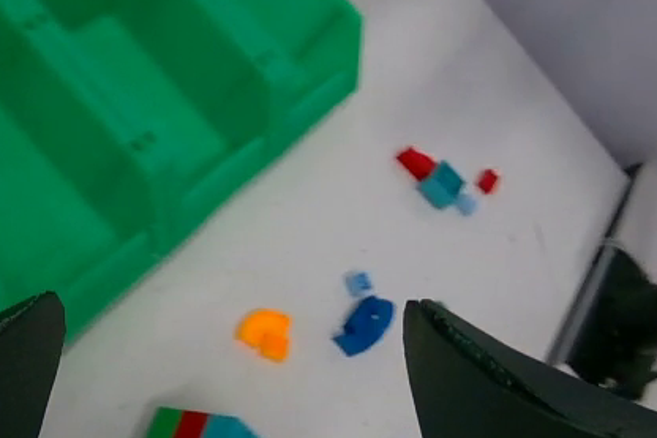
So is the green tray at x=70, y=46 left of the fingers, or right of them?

Left.

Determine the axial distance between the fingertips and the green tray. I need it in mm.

219 millimetres.

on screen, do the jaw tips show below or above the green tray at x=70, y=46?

Below.

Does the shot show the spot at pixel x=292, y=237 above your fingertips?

Yes.

